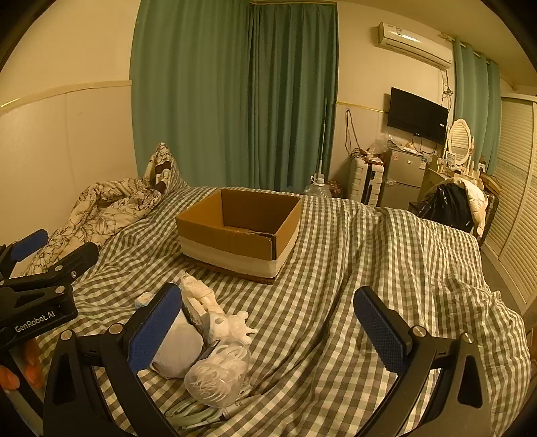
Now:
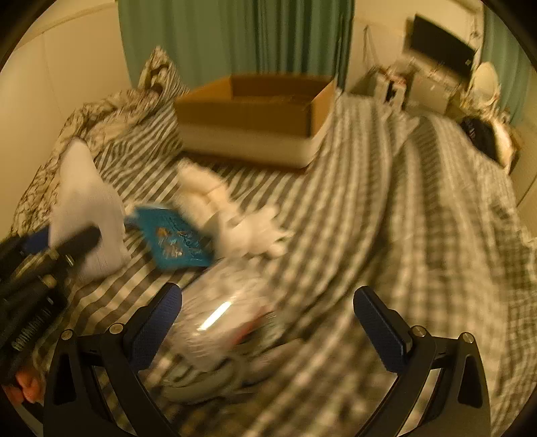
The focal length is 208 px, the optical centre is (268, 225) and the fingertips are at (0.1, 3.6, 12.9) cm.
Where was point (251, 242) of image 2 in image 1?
[229, 334]
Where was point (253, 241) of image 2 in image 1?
[231, 333]
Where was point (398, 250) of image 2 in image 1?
[335, 337]
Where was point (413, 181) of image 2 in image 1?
[361, 280]
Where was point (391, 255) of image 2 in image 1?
[329, 342]
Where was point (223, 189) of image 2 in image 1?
[212, 295]
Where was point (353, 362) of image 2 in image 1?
[294, 408]
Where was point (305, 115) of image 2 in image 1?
[271, 244]
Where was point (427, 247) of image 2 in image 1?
[359, 335]
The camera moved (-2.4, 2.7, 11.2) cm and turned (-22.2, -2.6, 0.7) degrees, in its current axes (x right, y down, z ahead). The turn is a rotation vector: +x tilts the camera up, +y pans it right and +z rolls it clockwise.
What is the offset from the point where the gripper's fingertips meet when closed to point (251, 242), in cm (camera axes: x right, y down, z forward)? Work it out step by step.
Same point in image 1: (229, 334)
Lens distortion: too large to triangulate
Depth by eye ≈ 18.8 cm
Right of the camera = (x − centre x) × depth ÷ focal length = (251 − 268) × 18.8 ÷ 208 = -1.5 cm
Down from the camera = (y − centre y) × depth ÷ focal length = (242 − 225) × 18.8 ÷ 208 = 1.5 cm
From the fingertips = (right, down, depth) − fingertips = (-1.5, 1.5, 18.8) − (0.1, 3.6, 12.9) = (-1.6, -2.1, 5.9) cm
Is that point where the fingertips would close? no
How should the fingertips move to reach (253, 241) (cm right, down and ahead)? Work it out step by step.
Same point in image 1: (231, 333)
Lens distortion: too large to triangulate
Depth by eye ≈ 18.9 cm
Right of the camera = (x − centre x) × depth ÷ focal length = (253 − 268) × 18.9 ÷ 208 = -1.4 cm
Down from the camera = (y − centre y) × depth ÷ focal length = (241 − 225) × 18.9 ÷ 208 = 1.5 cm
From the fingertips = (right, down, depth) − fingertips = (-1.4, 1.5, 18.9) − (0.1, 3.6, 12.9) = (-1.5, -2.1, 6.0) cm
Is that point where the fingertips would close? no
